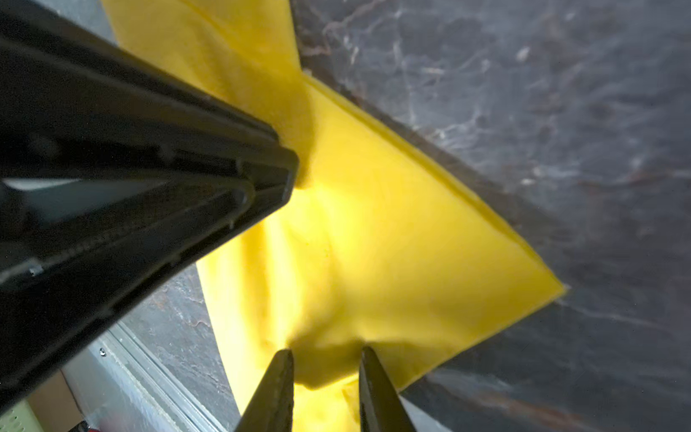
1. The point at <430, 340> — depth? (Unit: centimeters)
7.9 centimeters.
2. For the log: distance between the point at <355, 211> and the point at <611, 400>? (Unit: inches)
2.6 inches.
